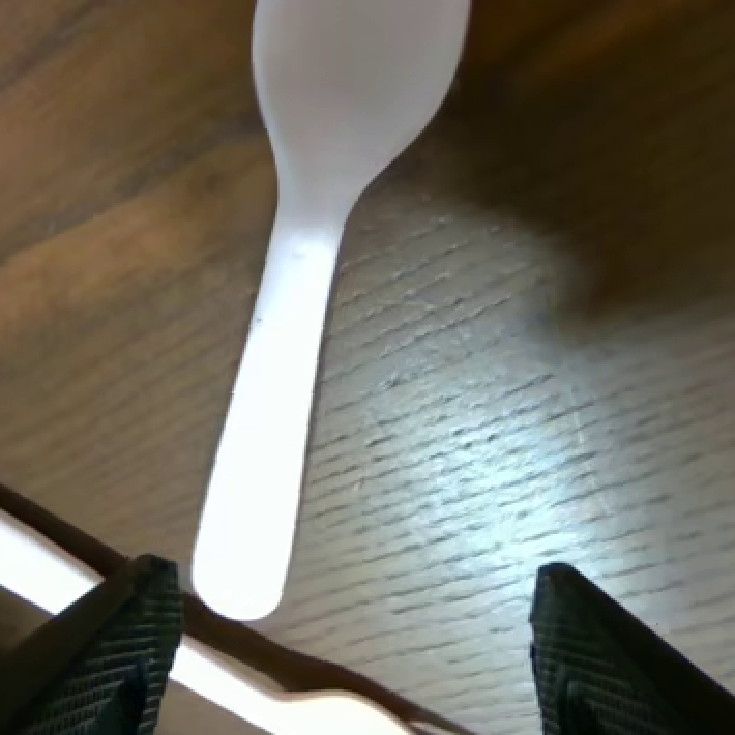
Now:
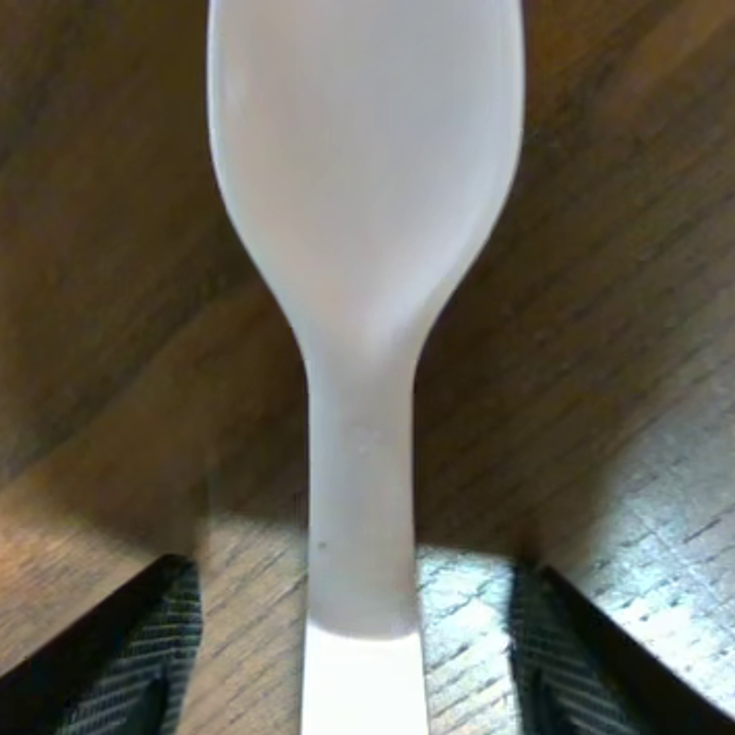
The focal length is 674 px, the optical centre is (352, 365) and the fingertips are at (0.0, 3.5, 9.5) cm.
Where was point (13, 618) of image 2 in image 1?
[30, 339]
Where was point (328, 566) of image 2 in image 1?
[261, 336]
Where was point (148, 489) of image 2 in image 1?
[150, 265]
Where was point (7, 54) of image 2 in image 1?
out of view
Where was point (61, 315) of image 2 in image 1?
[123, 120]
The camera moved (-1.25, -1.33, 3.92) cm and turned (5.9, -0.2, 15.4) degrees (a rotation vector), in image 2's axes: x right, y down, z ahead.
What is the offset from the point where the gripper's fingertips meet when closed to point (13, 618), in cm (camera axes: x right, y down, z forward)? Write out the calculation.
In image 1: (30, 339)
Lens distortion: small
Corrected for the turn = (30, 339) rotated by (-5.9, 0.2, -15.4) degrees = (44, 494)
Shift in y = 494 - 618 = -124 px
Pixels from centre = 494 - 365 = 129 px
Depth = (focal length × move down - pixels from centre × move ahead) / shift = (674 × (-1.33) - 129 × 3.92) / (-124) = (-896.42 - 505.68) / (-124) = -1402.1 / (-124) = 11.3 cm
Right of the camera = (x - centre x) × depth / focal length = (13 - 352) × 11.3 / 674 = -5.7 cm
Down from the camera = (y - centre y) × depth / focal length = (618 - 365) × 11.3 / 674 = 4.2 cm
Offset = (right, down, depth) - fingertips = (-5.7, 4.2, 11.3) - (0.0, 3.5, 9.5) = (-5.7, 0.7, 1.8) cm
Between the fingers? no
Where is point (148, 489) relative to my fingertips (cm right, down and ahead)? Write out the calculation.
In image 1: (150, 265)
Lens distortion: small
Corrected for the turn = (150, 265) rotated by (-5.9, 0.2, -15.4) degrees = (144, 391)
Shift in y = 391 - 489 = -98 px
Pixels from centre = 391 - 365 = 26 px
Depth = (focal length × move down - pixels from centre × move ahead) / shift = (674 × (-1.33) - 26 × 3.92) / (-98) = (-896.42 - 101.92) / (-98) = -998.34 / (-98) = 10.2 cm
Right of the camera = (x - centre x) × depth / focal length = (148 - 352) × 10.2 / 674 = -3.1 cm
Down from the camera = (y - centre y) × depth / focal length = (489 - 365) × 10.2 / 674 = 1.9 cm
Offset = (right, down, depth) - fingertips = (-3.1, 1.9, 10.2) - (0.0, 3.5, 9.5) = (-3.1, -1.6, 0.7) cm
Between the fingers? maybe
